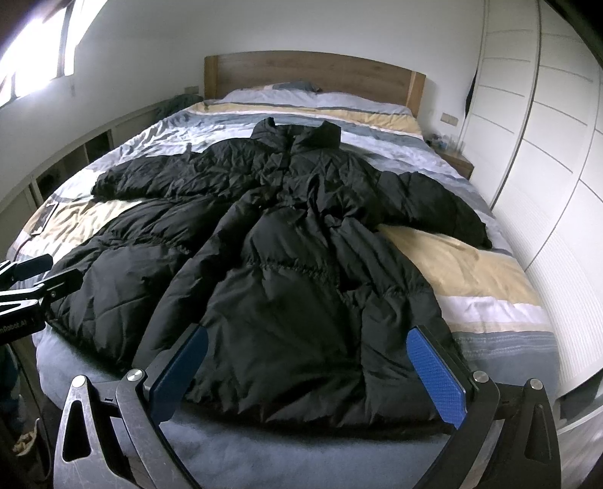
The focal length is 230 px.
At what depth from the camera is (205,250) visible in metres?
0.284

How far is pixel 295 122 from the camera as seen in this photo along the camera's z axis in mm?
1108

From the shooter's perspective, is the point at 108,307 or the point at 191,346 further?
the point at 108,307

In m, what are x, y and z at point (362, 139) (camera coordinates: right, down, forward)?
(0.275, -0.483, 0.965)

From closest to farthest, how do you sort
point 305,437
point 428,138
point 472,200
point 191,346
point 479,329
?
point 191,346 < point 305,437 < point 479,329 < point 472,200 < point 428,138

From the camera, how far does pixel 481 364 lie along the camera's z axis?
0.233m

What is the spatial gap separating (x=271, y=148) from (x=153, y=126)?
91.6cm

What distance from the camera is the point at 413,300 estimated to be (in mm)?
271

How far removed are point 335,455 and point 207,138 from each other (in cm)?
105.8

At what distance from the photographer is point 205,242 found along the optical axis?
299 millimetres

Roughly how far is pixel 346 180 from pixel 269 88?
1.551 metres

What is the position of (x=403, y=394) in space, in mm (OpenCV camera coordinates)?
(91, 132, 161)

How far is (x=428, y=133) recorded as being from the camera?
1.683 metres

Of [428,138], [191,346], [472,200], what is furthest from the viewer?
[428,138]

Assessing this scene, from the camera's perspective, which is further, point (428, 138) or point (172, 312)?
point (428, 138)

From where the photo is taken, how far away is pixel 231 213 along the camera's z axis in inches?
13.54

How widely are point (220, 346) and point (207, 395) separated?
48 mm

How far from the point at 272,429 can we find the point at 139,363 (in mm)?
142

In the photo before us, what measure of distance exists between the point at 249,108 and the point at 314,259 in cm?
150.3

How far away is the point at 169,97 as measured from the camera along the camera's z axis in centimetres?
165.0

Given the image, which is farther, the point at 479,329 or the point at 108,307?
the point at 479,329

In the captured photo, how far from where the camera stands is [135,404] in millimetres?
46

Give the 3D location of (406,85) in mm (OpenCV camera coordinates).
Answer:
(827, -1302, 1431)
